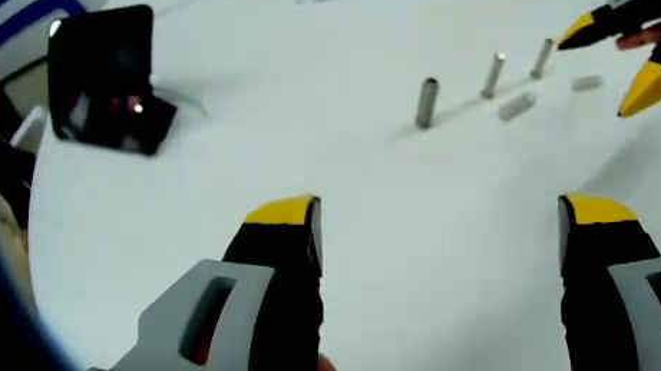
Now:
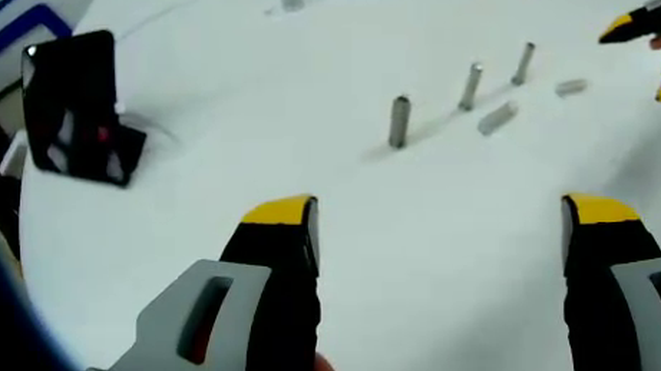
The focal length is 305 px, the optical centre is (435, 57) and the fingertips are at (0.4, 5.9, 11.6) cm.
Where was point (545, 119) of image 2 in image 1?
[561, 112]
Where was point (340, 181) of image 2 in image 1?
[361, 161]
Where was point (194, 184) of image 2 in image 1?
[221, 156]
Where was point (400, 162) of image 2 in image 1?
[423, 144]
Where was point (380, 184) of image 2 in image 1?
[404, 161]
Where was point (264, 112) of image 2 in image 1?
[293, 93]
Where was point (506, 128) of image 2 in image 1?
[524, 117]
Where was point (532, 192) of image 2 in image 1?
[545, 185]
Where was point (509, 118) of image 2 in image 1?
[528, 107]
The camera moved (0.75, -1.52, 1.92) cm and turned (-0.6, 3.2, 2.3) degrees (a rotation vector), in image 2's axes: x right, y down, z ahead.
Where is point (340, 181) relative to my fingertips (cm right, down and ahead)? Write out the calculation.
Match in image 1: (361, 161)
Lens distortion: too large to triangulate
Depth by eye ≈ 23.6 cm
Right of the camera ≈ -8.1 cm
Down from the camera ≈ 10.6 cm
Offset = (right, down, depth) − fingertips = (-8.1, 10.6, 23.6) − (0.4, 5.9, 11.6) = (-8.5, 4.7, 12.0) cm
Between the fingers? no
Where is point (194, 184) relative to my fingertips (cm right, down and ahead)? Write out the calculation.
Match in image 1: (221, 156)
Lens distortion: too large to triangulate
Depth by eye ≈ 19.1 cm
Right of the camera ≈ -21.5 cm
Down from the camera ≈ 11.4 cm
Offset = (right, down, depth) − fingertips = (-21.5, 11.4, 19.1) − (0.4, 5.9, 11.6) = (-21.9, 5.5, 7.5) cm
Between the fingers? no
